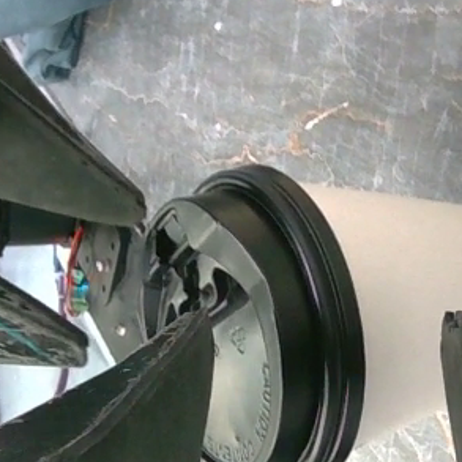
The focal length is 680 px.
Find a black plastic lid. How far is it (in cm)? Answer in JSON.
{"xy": [245, 251], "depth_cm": 15.8}
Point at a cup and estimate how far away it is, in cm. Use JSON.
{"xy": [324, 270], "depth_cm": 15.9}
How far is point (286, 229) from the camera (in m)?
0.16
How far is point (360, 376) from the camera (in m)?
0.16
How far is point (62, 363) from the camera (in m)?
0.19
